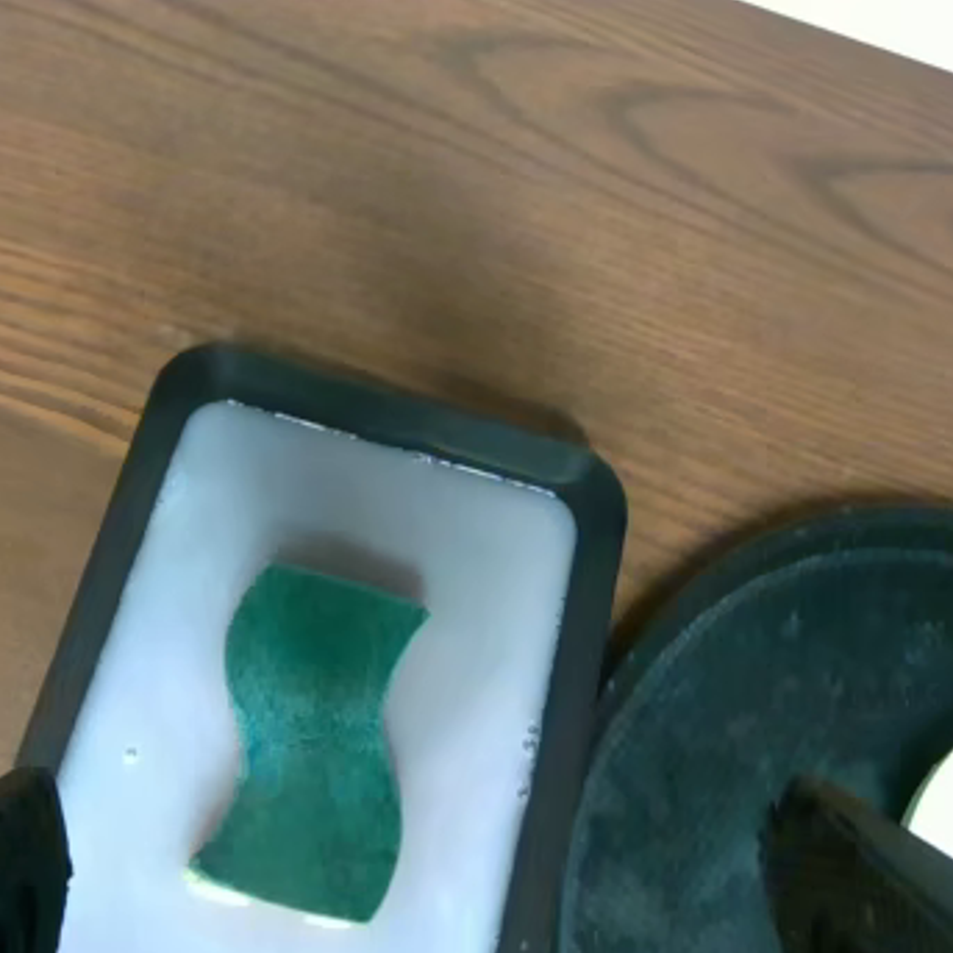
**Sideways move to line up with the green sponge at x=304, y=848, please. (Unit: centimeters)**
Compared with the fingertips, the green sponge sits off to the side by 3.8 cm left.

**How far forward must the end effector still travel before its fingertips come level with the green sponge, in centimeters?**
Ignoring sideways offset, the green sponge is ahead of the fingertips along the tool axis by 15.1 cm.

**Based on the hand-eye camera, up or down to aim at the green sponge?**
Going by the hand-eye camera, the hand must shift toward the green sponge down.

